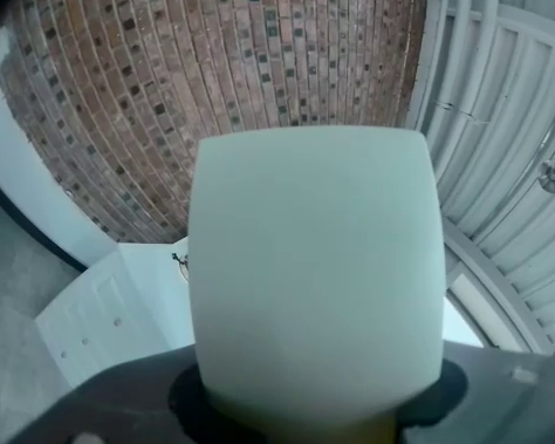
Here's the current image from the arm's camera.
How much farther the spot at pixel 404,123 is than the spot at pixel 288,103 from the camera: 30cm.
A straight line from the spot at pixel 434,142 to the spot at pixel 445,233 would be 89cm long.
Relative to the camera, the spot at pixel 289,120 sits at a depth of 85cm.
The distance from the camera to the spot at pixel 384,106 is 93cm.
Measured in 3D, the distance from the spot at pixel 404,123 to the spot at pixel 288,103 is 101cm.
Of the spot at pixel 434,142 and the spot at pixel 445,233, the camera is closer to the spot at pixel 434,142.
